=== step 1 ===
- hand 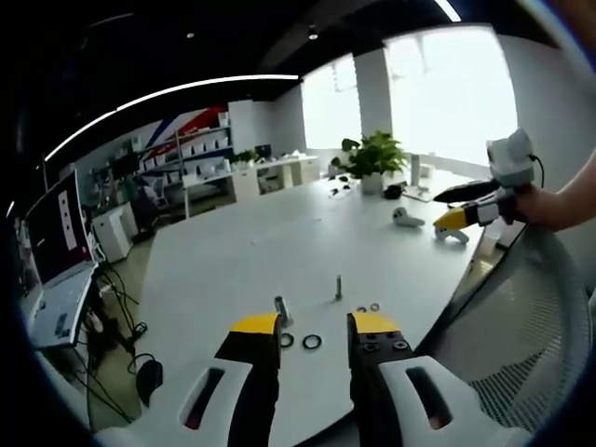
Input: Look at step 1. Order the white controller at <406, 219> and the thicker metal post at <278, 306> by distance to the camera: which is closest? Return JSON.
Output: {"estimate": "thicker metal post"}
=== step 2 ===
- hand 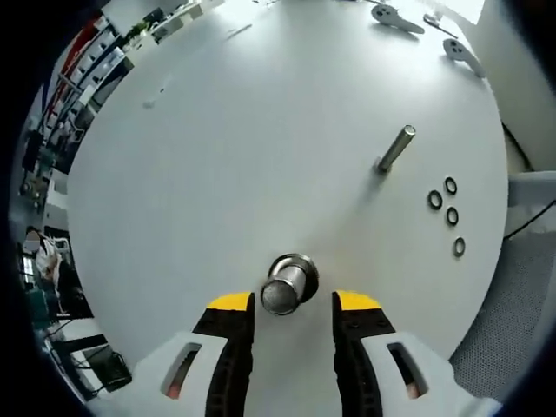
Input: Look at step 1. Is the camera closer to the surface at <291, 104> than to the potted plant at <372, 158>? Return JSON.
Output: {"estimate": false}
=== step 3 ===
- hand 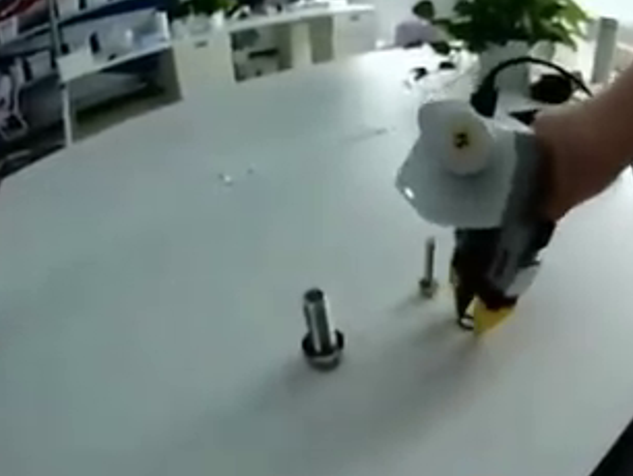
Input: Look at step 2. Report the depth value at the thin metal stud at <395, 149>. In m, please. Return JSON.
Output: {"estimate_m": 0.10}
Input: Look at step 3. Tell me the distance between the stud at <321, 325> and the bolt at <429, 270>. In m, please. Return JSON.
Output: {"estimate_m": 0.13}
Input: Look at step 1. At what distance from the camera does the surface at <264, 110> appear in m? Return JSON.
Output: {"estimate_m": 4.92}
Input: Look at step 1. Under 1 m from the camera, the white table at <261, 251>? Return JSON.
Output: {"estimate": true}
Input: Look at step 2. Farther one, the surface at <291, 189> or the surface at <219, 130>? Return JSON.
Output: {"estimate": "surface at <219, 130>"}
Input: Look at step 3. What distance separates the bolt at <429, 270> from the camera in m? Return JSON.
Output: {"estimate_m": 0.39}
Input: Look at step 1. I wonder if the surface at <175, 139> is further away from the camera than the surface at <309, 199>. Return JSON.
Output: {"estimate": true}
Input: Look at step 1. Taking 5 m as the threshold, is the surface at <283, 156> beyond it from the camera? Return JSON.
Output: {"estimate": false}
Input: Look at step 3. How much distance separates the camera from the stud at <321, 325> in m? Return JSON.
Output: {"estimate_m": 0.31}
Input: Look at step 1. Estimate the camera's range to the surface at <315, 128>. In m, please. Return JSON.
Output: {"estimate_m": 3.94}
